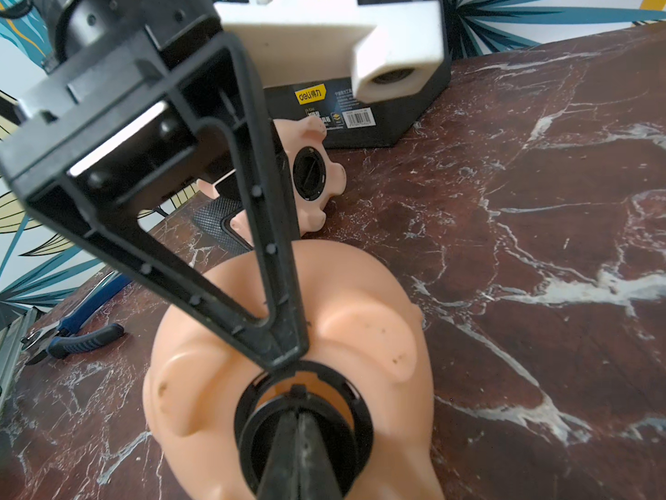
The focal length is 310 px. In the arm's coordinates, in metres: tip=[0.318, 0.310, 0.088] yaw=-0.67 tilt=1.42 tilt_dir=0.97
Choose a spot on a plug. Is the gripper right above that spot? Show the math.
Plug: pixel (259, 441)
Where the gripper would land: (297, 429)
Offset right in the picture ≈ -0.005 m
Offset up in the picture ≈ -0.008 m
Picture right, in the arm's axes = (cos(yaw), sin(yaw)) = (cos(-0.67), sin(-0.67)) = (0.784, -0.621)
Picture up, in the arm's axes = (-sin(yaw), cos(yaw)) = (0.621, 0.784)
Move = offset right × picture right + offset up × picture up = -0.005 × (0.784, -0.621) + (-0.008) × (0.621, 0.784) = (-0.009, -0.003) m
Target = tip + move = (0.318, 0.310) + (-0.009, -0.003) = (0.309, 0.307) m
Length of the move = √((-0.009)² + (-0.003)²) = 0.009 m
Lined up (within 0.02 m)? 0.009 < 0.02, so yes
